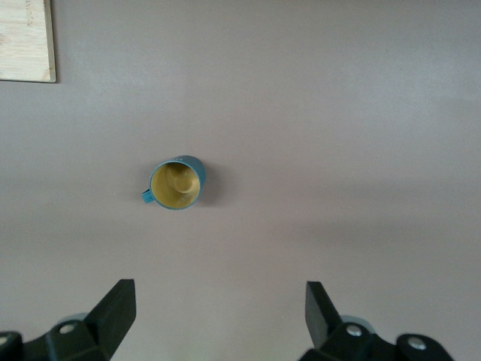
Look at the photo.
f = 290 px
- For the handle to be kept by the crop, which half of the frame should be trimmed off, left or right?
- right
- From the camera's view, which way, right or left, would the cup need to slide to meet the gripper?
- right
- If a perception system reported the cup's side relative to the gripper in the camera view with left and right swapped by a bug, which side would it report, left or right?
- right
